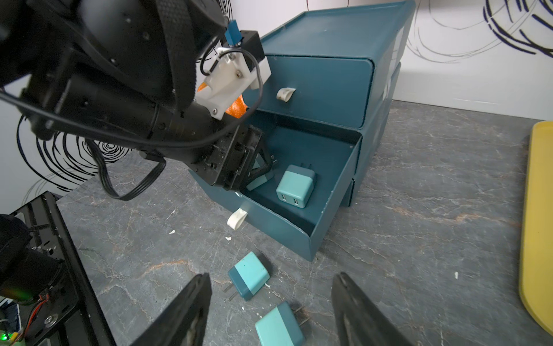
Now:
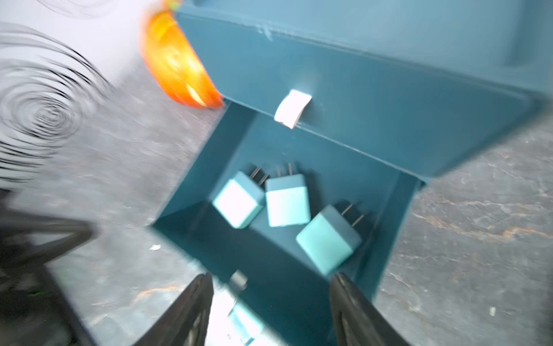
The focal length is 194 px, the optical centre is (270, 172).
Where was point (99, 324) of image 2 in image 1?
[109, 293]
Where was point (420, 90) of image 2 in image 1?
[335, 68]
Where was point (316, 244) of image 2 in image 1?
[301, 188]
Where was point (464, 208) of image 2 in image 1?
[423, 202]
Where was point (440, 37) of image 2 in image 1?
[341, 52]
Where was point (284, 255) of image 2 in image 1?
[279, 207]
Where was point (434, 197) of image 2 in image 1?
[400, 195]
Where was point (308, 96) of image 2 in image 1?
[294, 89]
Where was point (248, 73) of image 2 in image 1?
[264, 83]
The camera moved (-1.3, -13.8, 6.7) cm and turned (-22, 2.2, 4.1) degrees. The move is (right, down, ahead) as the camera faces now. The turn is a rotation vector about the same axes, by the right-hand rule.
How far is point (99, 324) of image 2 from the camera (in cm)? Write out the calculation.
Same point in image 1: (109, 293)
Lens distortion: small, but non-square pixels can throw off triangulation
Depth by eye ≈ 28.7 cm
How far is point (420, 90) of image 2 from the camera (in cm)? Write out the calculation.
Same point in image 1: (335, 68)
Lens distortion: small, but non-square pixels can throw off triangulation
Depth by eye ≈ 8.0 cm
